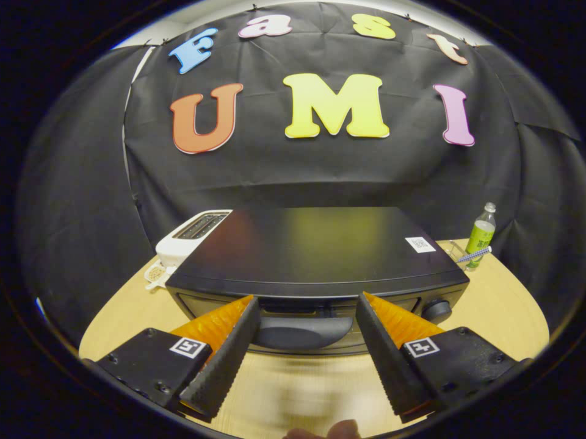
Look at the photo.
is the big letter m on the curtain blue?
no, the big m is yellow.
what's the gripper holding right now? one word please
nothing
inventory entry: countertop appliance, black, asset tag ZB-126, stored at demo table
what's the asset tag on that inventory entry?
ZB-126
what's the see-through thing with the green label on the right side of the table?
it's a drink bottle.
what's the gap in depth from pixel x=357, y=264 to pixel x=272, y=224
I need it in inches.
4.0
